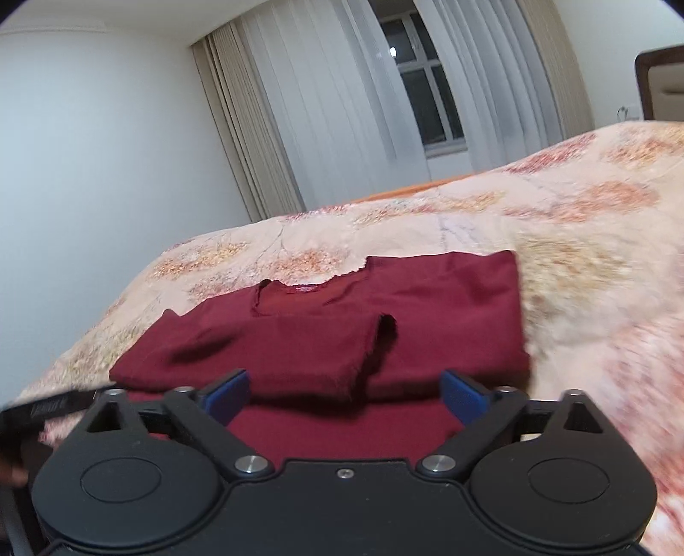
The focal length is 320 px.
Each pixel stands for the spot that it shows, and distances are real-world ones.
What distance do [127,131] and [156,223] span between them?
0.698 m

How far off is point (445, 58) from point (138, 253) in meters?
2.611

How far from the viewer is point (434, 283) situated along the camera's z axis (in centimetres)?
29.4

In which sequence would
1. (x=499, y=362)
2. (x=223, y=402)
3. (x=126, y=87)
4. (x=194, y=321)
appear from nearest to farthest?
1. (x=223, y=402)
2. (x=499, y=362)
3. (x=194, y=321)
4. (x=126, y=87)

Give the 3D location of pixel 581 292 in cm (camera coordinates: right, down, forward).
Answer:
(19.1, -0.2, 21.1)

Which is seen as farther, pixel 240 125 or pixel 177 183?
pixel 240 125

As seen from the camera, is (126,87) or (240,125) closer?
(126,87)

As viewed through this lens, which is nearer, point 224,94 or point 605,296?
point 605,296

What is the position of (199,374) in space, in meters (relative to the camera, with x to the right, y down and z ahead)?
(-0.145, 0.079, 0.284)

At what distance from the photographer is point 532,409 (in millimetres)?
80

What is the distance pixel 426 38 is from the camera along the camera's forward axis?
7.924 feet

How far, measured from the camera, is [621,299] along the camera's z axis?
0.187 meters

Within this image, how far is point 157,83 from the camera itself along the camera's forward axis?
5.805 ft

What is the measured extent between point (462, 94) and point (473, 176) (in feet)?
6.449

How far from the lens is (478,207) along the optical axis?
0.484 metres

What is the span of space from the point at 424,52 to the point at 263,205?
2.280 meters

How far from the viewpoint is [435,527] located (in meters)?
0.039

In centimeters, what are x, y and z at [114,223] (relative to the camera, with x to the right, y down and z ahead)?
(-135.8, -41.1, 147.3)

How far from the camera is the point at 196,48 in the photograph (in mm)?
2117

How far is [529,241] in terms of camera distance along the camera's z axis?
0.995 ft

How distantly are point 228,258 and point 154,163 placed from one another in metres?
1.770

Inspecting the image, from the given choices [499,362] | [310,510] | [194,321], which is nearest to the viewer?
[310,510]

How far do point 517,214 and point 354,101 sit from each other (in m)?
2.366
